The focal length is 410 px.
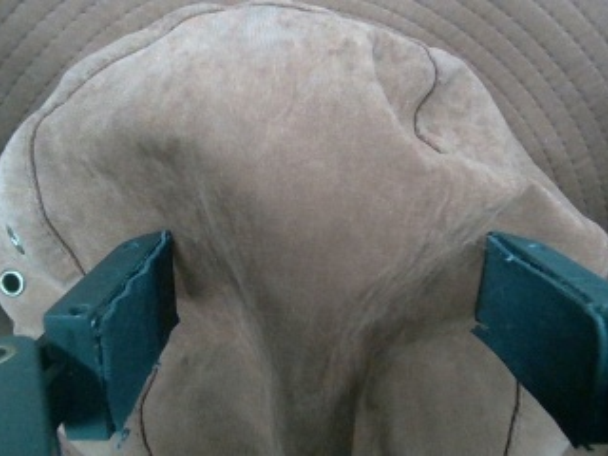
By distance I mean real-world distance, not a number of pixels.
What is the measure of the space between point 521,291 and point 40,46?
200 mm

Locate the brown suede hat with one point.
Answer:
(287, 171)

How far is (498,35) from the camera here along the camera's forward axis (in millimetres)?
185

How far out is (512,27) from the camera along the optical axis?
0.183 meters

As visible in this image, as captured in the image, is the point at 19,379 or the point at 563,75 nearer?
the point at 19,379

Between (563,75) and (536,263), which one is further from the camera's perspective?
(563,75)

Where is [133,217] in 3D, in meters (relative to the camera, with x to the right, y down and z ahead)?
(-0.043, -0.003, 0.102)

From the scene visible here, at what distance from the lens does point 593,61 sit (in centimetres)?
17.8

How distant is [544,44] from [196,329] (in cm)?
18.5

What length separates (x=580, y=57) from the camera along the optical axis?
17.9 centimetres

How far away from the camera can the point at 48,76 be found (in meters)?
0.173

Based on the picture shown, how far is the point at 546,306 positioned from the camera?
7.7 cm

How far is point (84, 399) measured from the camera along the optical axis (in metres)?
0.064

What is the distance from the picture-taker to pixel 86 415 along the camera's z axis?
6.5cm

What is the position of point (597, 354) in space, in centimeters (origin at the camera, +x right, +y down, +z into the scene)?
(4.6, 2.0, 6.6)

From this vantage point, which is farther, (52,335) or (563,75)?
(563,75)

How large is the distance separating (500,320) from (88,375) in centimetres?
8.1

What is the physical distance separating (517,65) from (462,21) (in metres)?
0.031
